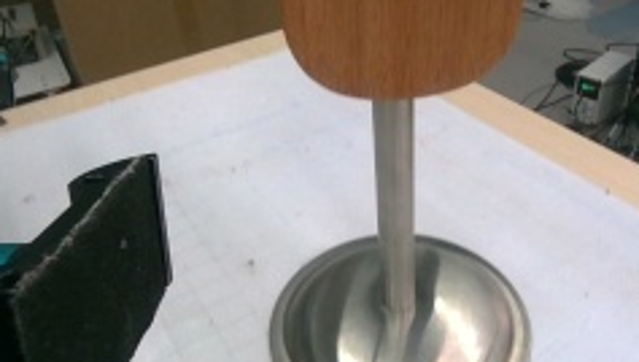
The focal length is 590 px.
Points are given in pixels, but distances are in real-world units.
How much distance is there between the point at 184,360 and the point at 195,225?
0.119 m

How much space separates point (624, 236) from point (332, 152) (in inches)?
9.01

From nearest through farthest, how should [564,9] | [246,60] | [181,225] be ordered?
[181,225]
[246,60]
[564,9]

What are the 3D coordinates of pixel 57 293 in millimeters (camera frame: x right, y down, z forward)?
(-29, 13, 68)

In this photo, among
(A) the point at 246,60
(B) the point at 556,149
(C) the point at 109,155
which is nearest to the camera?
(B) the point at 556,149

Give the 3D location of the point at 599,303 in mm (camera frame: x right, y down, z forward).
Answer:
(161, 70, 332)

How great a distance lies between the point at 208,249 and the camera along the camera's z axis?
0.404 meters

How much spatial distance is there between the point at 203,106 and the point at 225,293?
260 millimetres

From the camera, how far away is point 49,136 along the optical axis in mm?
558

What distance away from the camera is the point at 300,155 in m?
0.491

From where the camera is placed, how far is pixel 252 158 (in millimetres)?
495

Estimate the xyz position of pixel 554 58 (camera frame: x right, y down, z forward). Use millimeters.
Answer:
(863, -452, 2101)

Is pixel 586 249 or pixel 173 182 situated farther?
pixel 173 182

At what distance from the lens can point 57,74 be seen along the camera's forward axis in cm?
207.5

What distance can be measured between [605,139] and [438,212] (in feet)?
4.559

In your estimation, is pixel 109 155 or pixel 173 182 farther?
pixel 109 155

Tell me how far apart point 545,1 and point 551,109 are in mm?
949

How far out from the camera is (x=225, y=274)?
0.384 meters

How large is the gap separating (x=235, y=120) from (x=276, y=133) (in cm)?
4.9

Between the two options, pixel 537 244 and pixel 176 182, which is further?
pixel 176 182

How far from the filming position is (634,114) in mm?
1592

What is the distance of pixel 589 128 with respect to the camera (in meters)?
1.640

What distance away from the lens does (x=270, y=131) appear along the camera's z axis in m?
0.529
